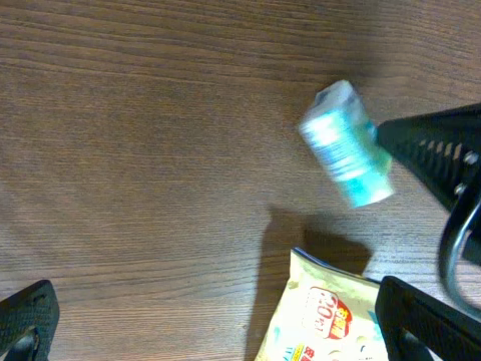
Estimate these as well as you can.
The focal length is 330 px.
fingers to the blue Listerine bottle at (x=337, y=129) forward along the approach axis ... 13.6 centimeters
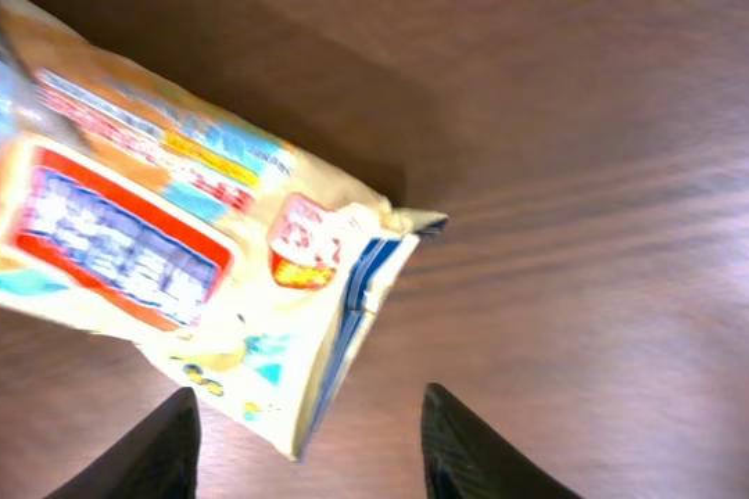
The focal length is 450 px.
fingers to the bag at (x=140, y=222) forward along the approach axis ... 6.4 centimeters
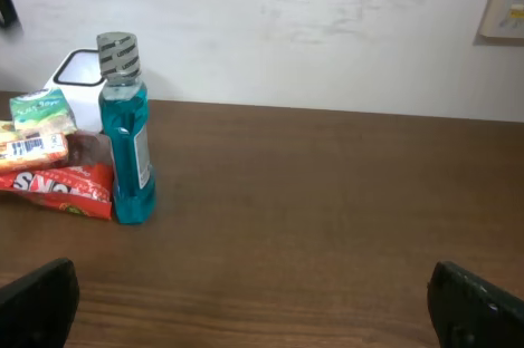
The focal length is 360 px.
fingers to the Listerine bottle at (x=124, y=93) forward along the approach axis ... 22.0 centimeters
